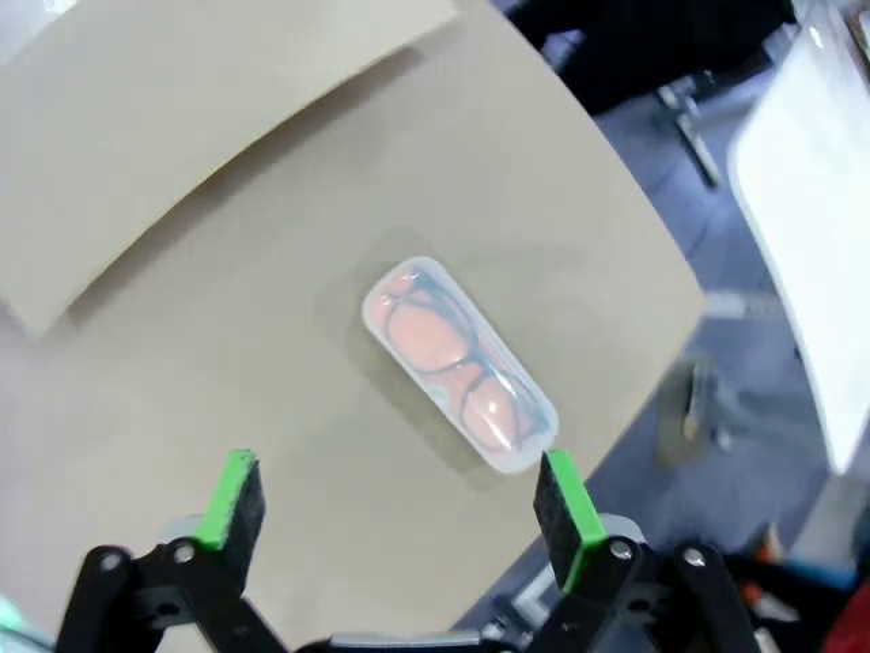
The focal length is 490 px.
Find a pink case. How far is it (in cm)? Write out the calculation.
Position in the image: (461, 365)
Edge pixels: (428, 396), (497, 335)
Size in pixels = sqrt((497 - 428)^2 + (396 - 335)^2) = 92 px
Physical size ≈ 6.4 cm
Depth = focal length * physical size / size in pixels = 490 * 6.4 / 92 = 34.1 cm
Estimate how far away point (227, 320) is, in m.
0.282
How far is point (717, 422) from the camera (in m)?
1.552
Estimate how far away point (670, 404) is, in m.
1.649
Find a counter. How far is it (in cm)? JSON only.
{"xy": [203, 339], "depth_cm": 27.7}
